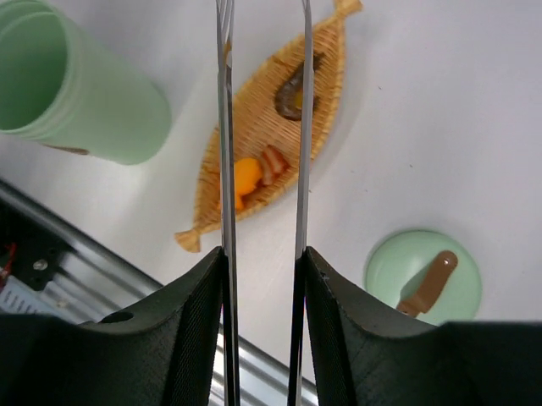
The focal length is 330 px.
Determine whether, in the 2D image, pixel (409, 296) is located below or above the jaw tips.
below

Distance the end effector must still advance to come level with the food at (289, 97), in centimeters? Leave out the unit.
23.3

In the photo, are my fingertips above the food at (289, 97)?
nope

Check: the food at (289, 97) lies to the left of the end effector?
nope

